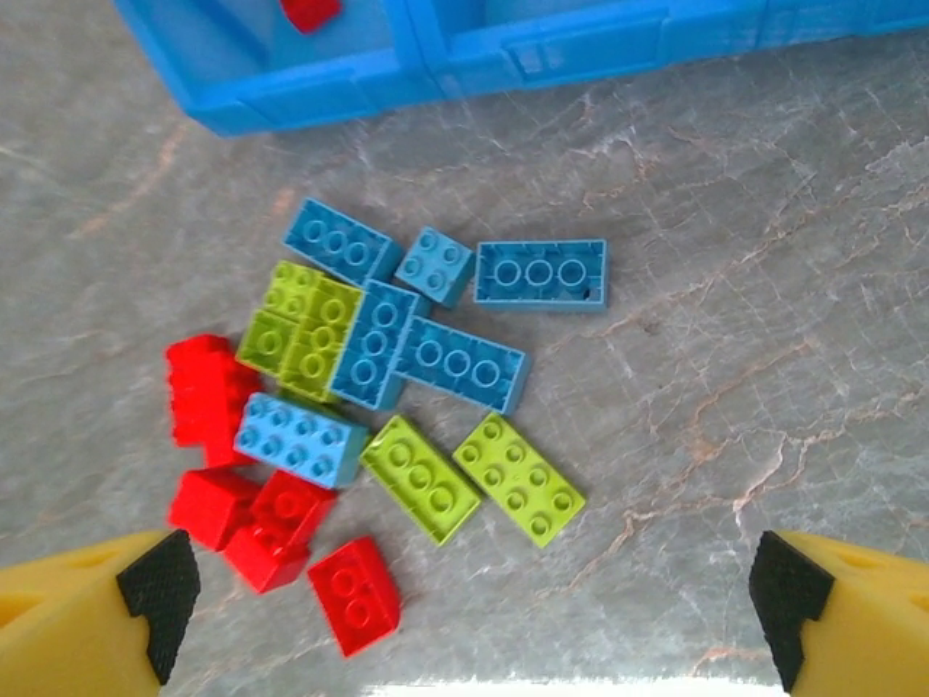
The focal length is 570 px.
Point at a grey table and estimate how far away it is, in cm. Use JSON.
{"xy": [726, 363], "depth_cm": 26.5}
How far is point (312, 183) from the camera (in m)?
0.356
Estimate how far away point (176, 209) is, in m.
0.389
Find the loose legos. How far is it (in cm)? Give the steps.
Location: (370, 356)
Endpoints: (359, 404), (398, 288)
Size in pixels = √((398 - 359)² + (404 - 288)²) = 122 px
True size ≈ 6.5 cm
Depth = focal length × true size / size in pixels = 570 × 6.5 / 122 = 30.4 cm
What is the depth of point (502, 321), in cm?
30.3
